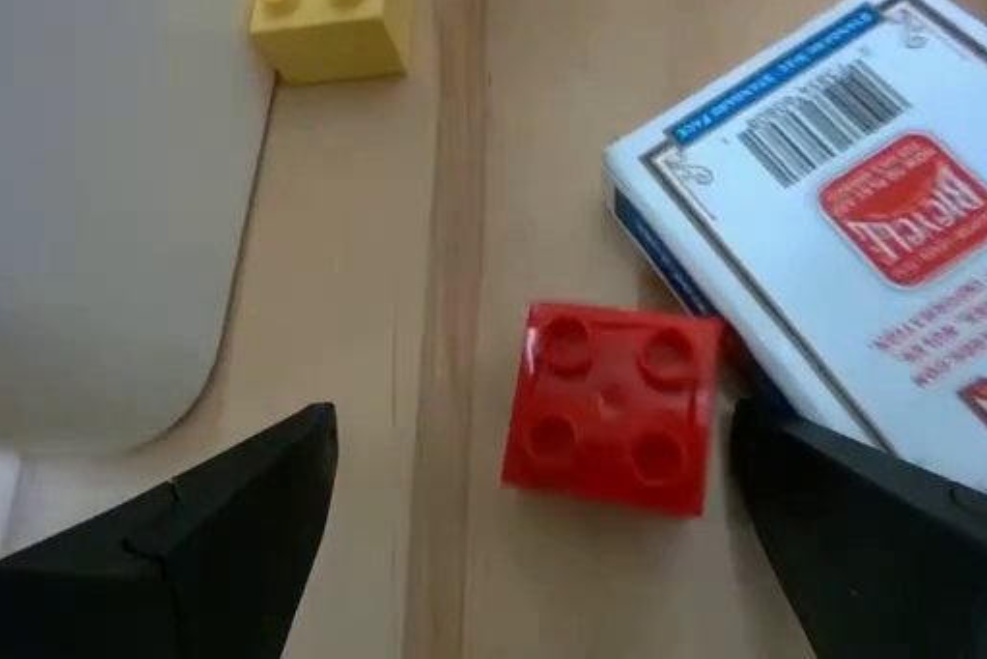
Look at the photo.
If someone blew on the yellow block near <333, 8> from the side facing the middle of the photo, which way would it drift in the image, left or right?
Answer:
left
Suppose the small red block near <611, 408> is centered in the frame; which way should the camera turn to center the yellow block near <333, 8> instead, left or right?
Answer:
left
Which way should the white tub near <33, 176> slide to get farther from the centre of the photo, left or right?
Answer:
left
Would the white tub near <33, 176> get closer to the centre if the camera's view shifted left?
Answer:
yes
